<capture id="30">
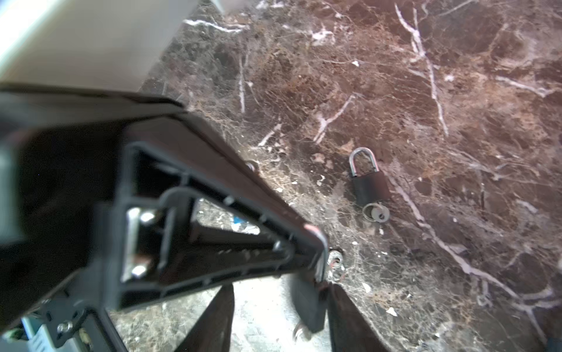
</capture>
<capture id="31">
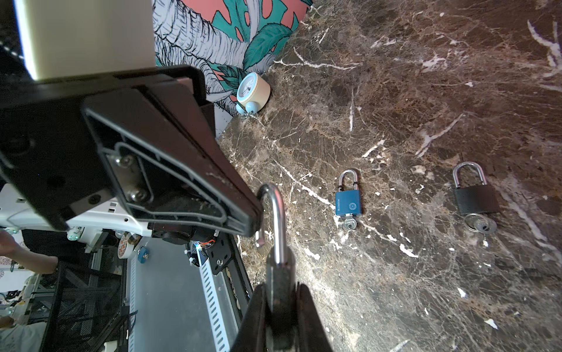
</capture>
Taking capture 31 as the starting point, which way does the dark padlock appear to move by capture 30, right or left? left
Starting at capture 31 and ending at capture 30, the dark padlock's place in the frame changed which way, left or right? left
